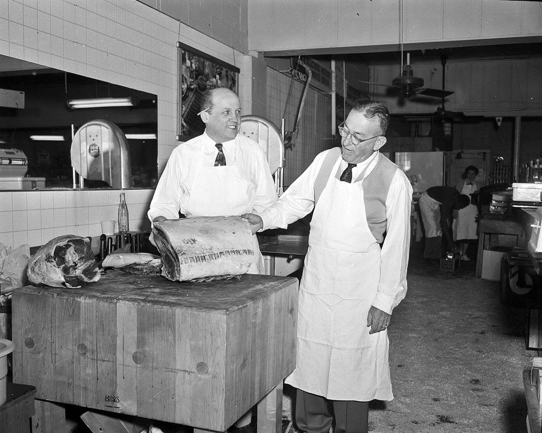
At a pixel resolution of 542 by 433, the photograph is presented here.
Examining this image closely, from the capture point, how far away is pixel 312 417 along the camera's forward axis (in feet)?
8.70

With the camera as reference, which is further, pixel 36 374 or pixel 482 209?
pixel 482 209

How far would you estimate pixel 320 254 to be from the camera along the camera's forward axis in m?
2.54

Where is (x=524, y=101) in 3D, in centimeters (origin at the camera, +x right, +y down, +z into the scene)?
(563, -256, 1209)

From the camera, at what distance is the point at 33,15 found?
140 inches

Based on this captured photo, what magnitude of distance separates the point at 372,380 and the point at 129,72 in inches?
129

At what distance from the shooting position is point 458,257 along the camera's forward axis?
27.1 ft

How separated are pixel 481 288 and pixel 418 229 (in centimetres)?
512

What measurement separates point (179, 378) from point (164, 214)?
1184 millimetres

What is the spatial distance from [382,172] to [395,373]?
204cm

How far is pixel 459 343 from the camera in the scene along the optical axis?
462 cm

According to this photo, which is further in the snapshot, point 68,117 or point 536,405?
point 68,117

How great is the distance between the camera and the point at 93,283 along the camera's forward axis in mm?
2064

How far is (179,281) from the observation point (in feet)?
6.86

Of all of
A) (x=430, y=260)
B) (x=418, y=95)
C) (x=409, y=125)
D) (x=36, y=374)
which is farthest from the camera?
(x=409, y=125)

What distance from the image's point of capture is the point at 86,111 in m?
4.02

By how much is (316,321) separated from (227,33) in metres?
4.65

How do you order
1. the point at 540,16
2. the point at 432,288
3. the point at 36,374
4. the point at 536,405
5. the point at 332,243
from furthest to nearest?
the point at 432,288 > the point at 540,16 > the point at 332,243 > the point at 36,374 > the point at 536,405

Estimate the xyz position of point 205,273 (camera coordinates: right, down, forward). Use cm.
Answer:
(-25, 21, 204)

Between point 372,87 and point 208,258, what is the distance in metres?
11.4

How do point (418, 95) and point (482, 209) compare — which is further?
point (418, 95)

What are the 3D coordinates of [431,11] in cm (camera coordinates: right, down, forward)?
(180, -230, 611)

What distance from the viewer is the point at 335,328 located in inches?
97.6
